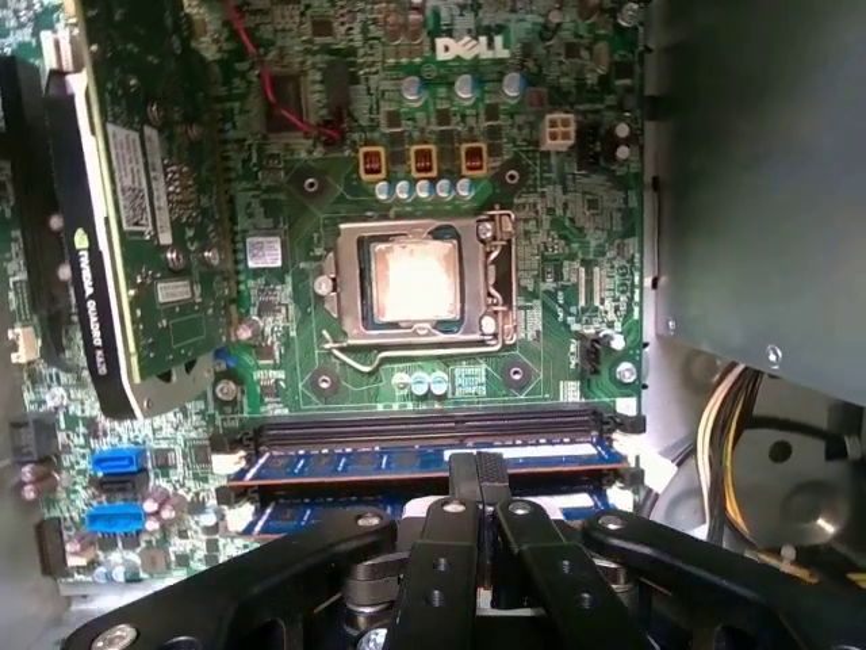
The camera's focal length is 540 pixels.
(1) If the arm must stay on the far side of the square silver processor from the graphics card at (115,230), which side of the square silver processor should it be on, left or right?
Solution: right
(2) If pixel size alone were used to judge real size, would that method overestimate or underestimate the graphics card at (115,230) relative to the square silver processor?
Solution: overestimate
(3) If the frame were rotated by two half-turns, where would the square silver processor sit relative to the graphics card at (115,230), left or right?
Solution: right
(4) Dragging both straight at the camera, does the graphics card at (115,230) reach it before the square silver processor?
Solution: yes
